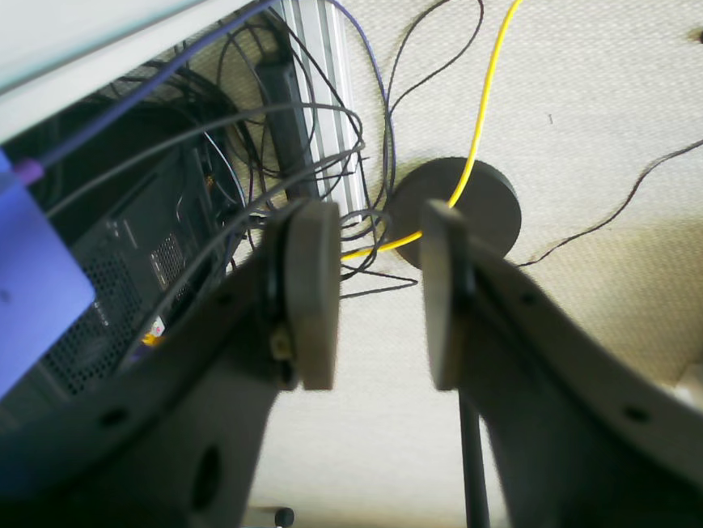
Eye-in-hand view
In this image, the depth of pixel column 458, row 251 is roughly 9.0 centimetres.
The distance from the camera to pixel column 103, row 360 is 45.8 centimetres.
In terms of distance to the camera, between pixel column 476, row 386 and pixel column 634, row 89 the larger belongs to pixel column 634, row 89.
The camera sees pixel column 592, row 87 at a depth of 55.5 centimetres.
The distance between the camera and pixel column 386, row 283 comes out to 82.3 centimetres.
Measured in 3D, the distance from pixel column 103, row 360 to pixel column 592, row 87 is 65.8 centimetres.
The distance from the camera to pixel column 307, row 78 is 57.5 centimetres.
